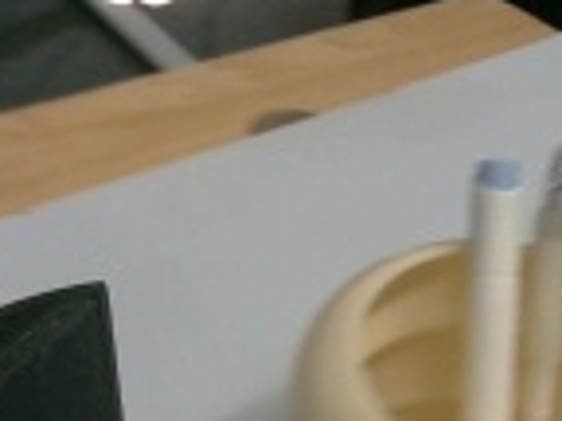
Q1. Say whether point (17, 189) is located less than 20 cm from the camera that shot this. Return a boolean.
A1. False

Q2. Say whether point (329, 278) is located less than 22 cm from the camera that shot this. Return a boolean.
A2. False

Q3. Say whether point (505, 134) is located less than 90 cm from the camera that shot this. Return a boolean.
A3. True

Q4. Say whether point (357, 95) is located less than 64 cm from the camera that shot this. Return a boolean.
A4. True

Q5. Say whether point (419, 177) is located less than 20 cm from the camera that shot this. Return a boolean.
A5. False

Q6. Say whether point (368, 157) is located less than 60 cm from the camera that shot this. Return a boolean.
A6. True

